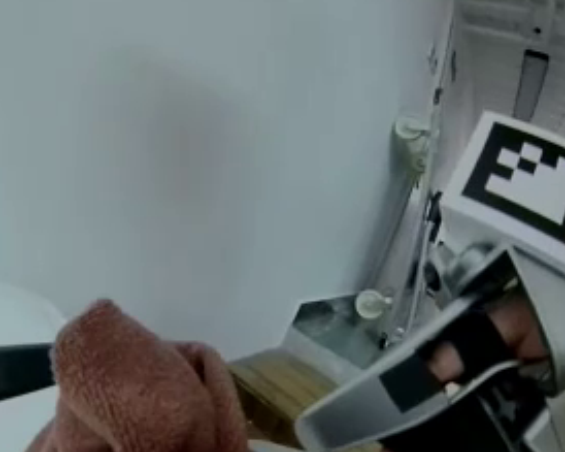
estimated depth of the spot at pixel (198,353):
10.0 cm
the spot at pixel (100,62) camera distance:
37.2 cm
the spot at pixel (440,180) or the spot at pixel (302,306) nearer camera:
the spot at pixel (302,306)
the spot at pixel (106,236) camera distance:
44.5 cm
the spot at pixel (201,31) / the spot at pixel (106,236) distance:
38.5 cm
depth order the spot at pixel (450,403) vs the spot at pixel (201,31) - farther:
the spot at pixel (201,31)
